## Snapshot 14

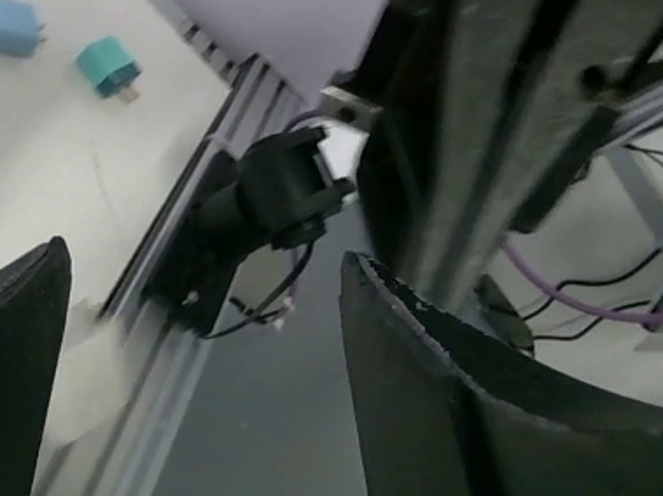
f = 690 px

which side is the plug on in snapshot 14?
Left
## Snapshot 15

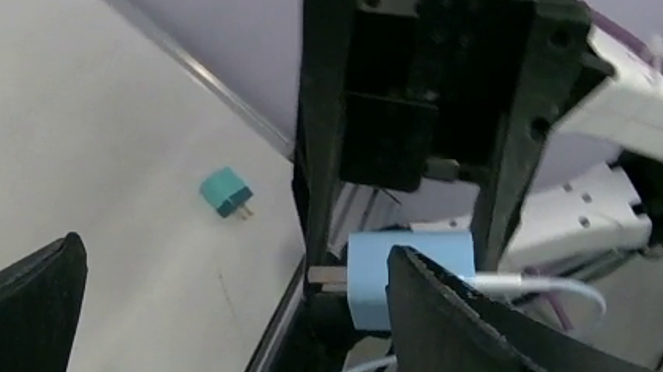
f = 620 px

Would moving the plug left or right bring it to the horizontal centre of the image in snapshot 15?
Right
